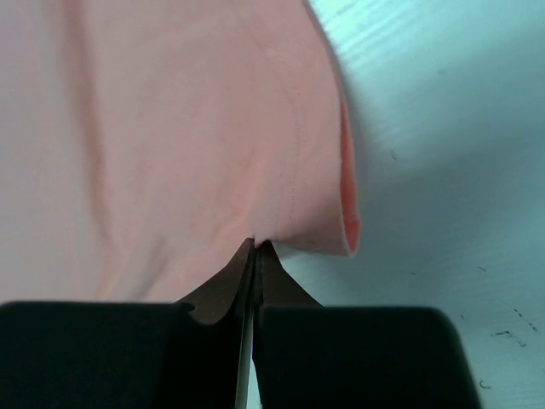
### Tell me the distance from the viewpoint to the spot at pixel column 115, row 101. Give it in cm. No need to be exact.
Looking through the camera, the spot at pixel column 115, row 101 is about 18cm away.

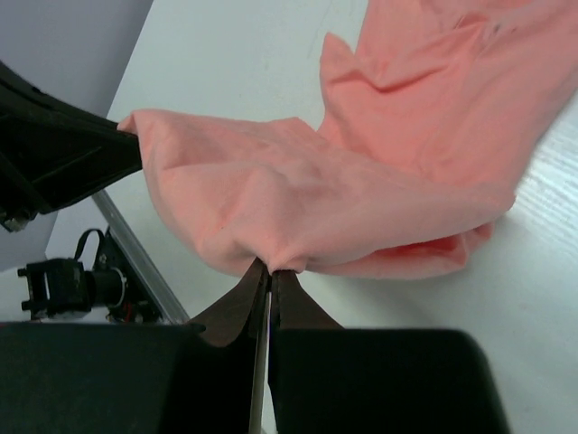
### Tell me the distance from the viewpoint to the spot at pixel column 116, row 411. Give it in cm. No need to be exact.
Looking through the camera, the spot at pixel column 116, row 411 is about 3cm away.

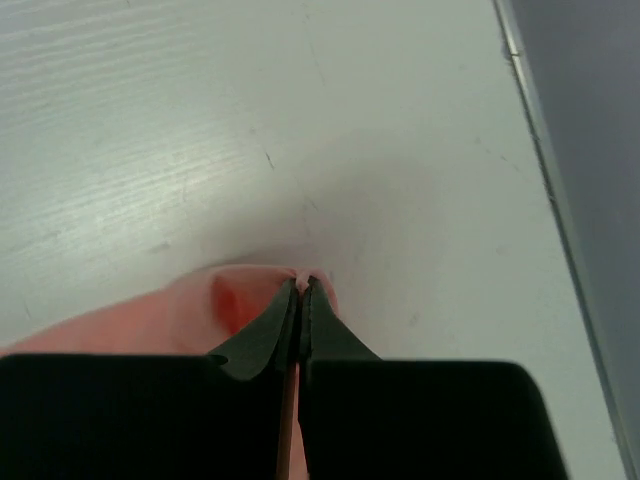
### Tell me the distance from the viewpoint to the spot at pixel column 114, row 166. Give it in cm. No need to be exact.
Looking through the camera, the spot at pixel column 114, row 166 is about 20cm away.

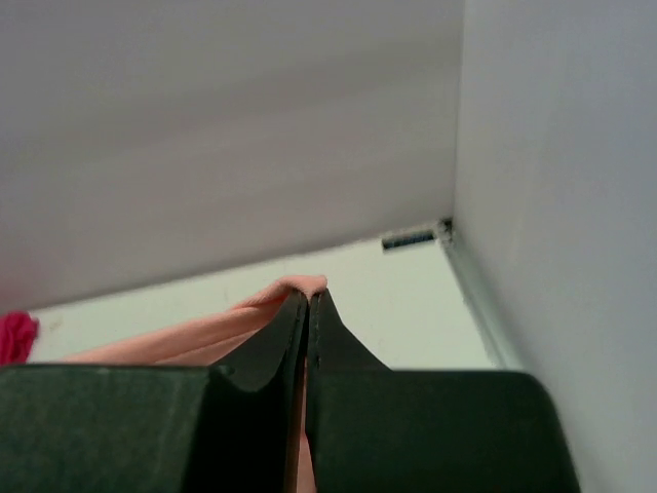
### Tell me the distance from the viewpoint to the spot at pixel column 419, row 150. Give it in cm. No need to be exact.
Looking through the camera, the spot at pixel column 419, row 150 is about 74cm away.

